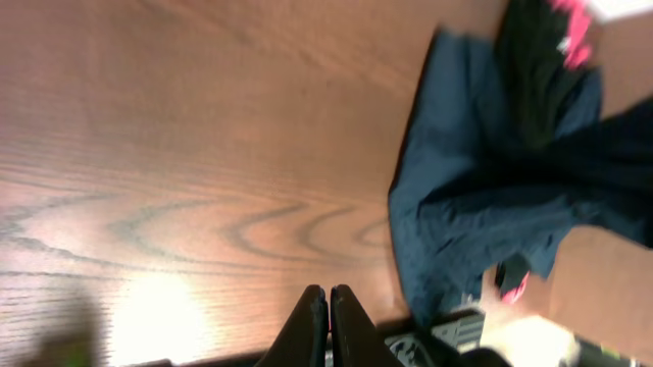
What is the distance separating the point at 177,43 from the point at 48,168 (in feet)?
0.55

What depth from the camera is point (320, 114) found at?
1.430ft

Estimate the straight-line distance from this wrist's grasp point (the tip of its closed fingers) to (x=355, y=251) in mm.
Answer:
414

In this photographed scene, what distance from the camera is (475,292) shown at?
2.183 feet

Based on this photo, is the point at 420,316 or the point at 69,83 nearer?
the point at 69,83

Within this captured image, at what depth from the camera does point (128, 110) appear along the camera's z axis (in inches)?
12.63

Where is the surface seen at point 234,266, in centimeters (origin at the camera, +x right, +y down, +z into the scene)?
(-11.4, 10.0, 40.1)

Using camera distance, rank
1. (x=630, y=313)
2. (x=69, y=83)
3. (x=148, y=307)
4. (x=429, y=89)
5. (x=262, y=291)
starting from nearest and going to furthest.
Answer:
(x=69, y=83)
(x=148, y=307)
(x=262, y=291)
(x=429, y=89)
(x=630, y=313)

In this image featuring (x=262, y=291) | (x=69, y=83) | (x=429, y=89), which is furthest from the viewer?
(x=429, y=89)

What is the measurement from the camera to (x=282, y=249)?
1.422 ft

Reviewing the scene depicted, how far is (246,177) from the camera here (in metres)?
0.39

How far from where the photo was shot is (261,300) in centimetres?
42.7

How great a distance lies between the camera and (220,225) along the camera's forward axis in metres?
0.39

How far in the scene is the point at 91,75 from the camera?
0.30 m

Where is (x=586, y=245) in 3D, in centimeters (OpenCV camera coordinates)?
(64.4, 15.3, 81.9)

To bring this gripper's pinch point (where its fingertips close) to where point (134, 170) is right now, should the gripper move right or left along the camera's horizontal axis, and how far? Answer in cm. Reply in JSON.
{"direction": "left", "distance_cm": 19.4}

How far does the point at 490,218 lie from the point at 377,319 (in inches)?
9.61

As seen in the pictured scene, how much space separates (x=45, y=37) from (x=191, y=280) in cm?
26.9

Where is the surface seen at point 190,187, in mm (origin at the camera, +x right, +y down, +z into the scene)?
(-151, 3, 362)

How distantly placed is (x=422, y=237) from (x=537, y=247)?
1.065ft

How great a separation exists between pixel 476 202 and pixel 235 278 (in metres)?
0.38

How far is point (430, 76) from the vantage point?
0.52m

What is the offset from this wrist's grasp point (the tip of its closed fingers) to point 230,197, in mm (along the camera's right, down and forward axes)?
(-113, -18, 291)

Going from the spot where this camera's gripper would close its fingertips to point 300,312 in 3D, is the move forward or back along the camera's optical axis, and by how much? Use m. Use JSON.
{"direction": "back", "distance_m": 0.021}

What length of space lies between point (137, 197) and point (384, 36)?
1.253 ft

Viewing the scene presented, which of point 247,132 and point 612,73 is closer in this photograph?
point 247,132

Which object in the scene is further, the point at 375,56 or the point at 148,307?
the point at 375,56
